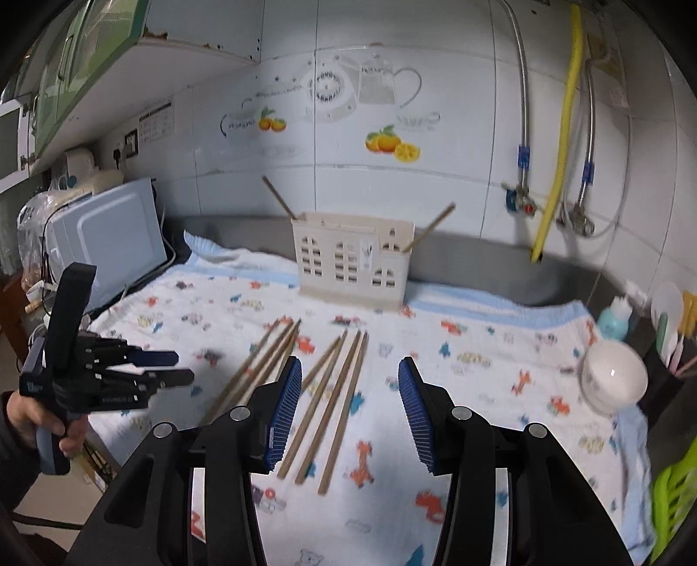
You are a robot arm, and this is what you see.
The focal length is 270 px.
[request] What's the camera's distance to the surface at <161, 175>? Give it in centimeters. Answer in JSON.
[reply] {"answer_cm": 57.0}
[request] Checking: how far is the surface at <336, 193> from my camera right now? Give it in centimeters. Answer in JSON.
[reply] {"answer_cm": 49.6}
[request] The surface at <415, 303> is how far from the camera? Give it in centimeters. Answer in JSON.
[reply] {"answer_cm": 47.1}
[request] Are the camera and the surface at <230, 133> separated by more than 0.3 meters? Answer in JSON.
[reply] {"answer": true}
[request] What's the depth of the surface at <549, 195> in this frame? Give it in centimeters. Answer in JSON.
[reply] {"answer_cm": 36.9}
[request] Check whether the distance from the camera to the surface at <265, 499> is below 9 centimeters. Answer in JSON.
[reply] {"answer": false}
